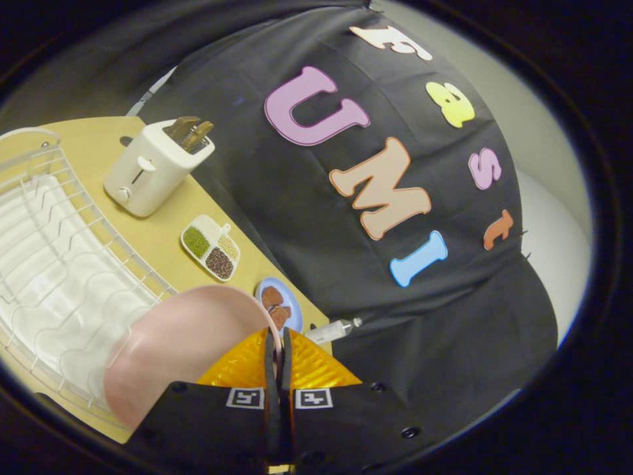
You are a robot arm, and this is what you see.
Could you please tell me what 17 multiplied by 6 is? 102
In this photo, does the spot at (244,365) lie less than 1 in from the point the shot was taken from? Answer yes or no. no
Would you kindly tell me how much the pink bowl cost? I can't tell the pink bowl's price from a photo.
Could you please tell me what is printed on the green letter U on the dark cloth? The letter U is purple rather than green, and nothing appears to be printed on it.
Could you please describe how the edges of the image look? Dark, with a round fisheye vignette
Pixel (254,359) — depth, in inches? 3.6
